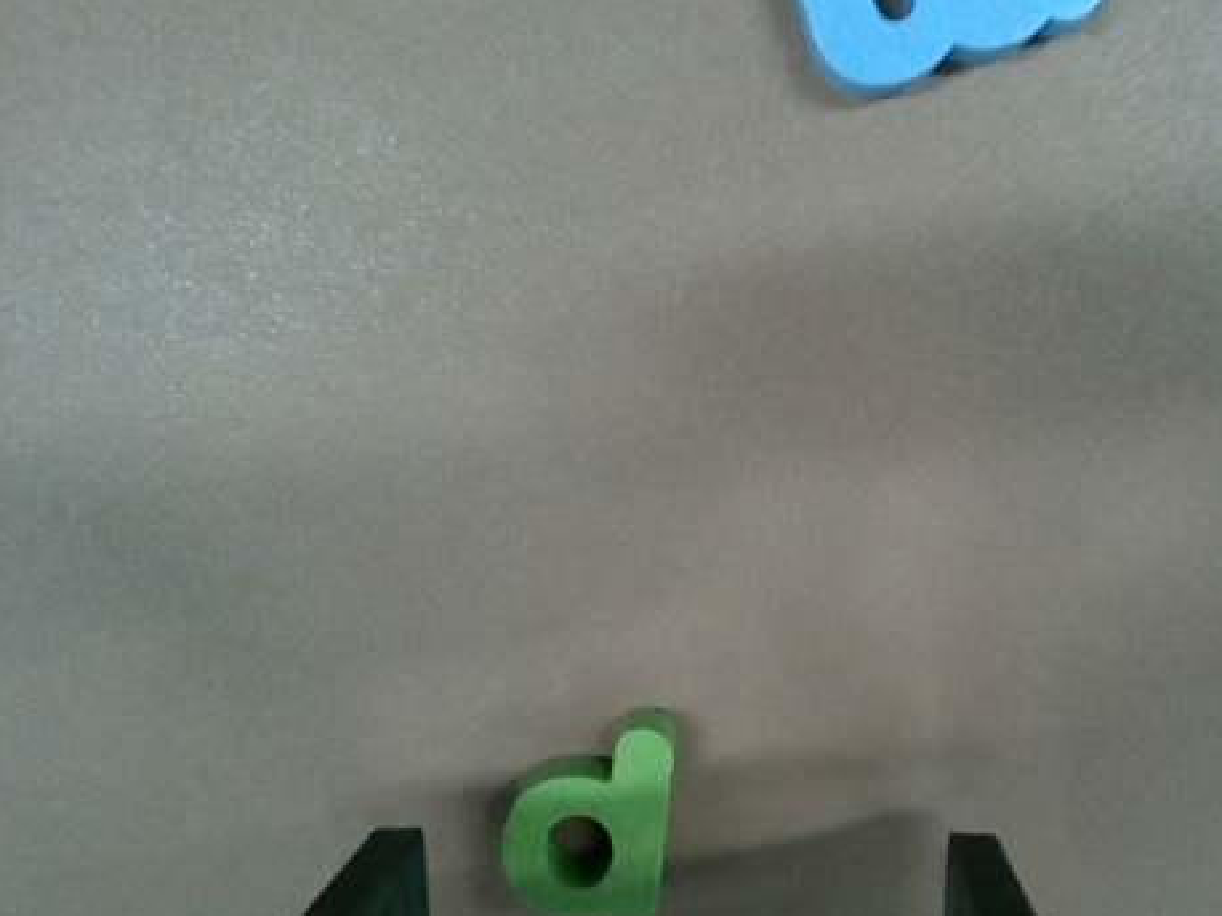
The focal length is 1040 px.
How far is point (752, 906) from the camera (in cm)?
16.2
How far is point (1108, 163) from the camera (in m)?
0.14
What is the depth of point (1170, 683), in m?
0.15
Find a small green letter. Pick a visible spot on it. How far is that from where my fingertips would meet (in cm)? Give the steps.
Where the fingertips would meet: at (683, 904), depth ≈ 16.4 cm
Small green letter: at (613, 797), depth ≈ 15.1 cm
Forward = object depth − fingertip depth = 15.1 − 16.4 = -1.3 cm
Right of the fingertips ≈ -0.9 cm
Down from the fingertips ≈ -2.1 cm
Straight-line distance = √(forward² + right² + down²) = √((-1.3)² + (-0.9)² + (-2.1)²) = 2.6 cm
